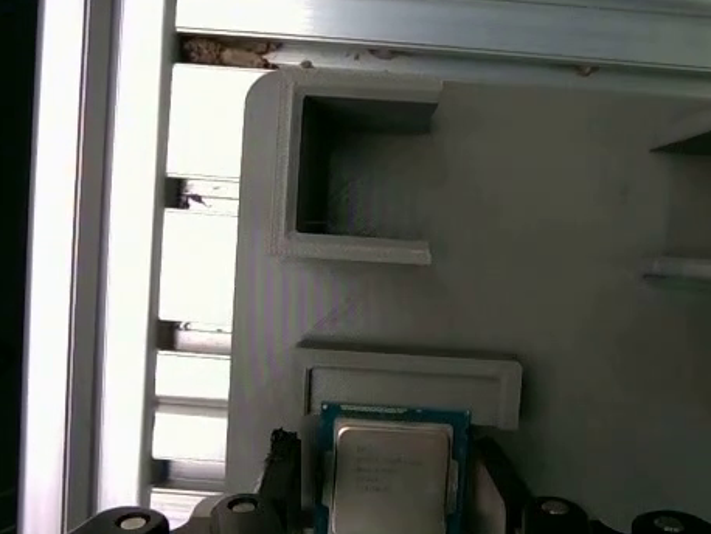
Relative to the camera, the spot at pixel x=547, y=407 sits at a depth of 0.17 m.
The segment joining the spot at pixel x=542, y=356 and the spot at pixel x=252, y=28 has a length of 0.12 m.
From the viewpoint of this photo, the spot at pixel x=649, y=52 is 0.17 m away.
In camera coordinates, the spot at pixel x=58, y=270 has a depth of 0.17 m.
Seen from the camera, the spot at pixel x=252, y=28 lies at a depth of 0.17 m.
